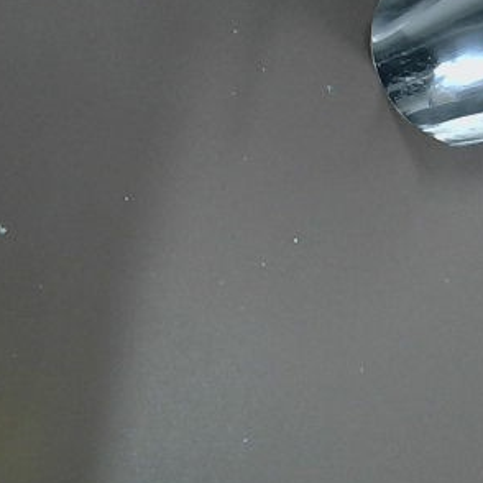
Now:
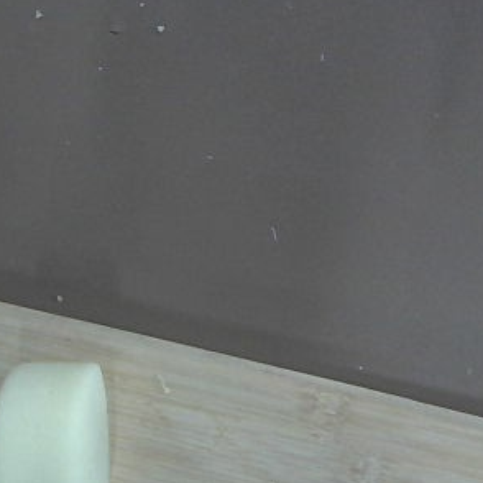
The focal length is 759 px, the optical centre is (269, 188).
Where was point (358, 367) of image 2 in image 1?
out of view
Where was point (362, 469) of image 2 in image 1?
out of view
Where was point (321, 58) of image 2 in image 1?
out of view
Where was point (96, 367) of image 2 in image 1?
out of view
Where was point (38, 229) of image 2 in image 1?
out of view
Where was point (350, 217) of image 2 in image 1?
out of view
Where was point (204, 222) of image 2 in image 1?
out of view
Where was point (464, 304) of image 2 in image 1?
out of view
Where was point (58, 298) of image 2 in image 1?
out of view
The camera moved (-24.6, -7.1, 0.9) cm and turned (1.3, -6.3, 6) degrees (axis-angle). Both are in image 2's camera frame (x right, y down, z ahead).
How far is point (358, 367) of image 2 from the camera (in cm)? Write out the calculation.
Same point in image 1: out of view, so can't triangulate
Estimated depth ≈ 31.1 cm
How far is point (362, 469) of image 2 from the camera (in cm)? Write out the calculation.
Same point in image 1: out of view, so can't triangulate
Estimated depth ≈ 29.7 cm
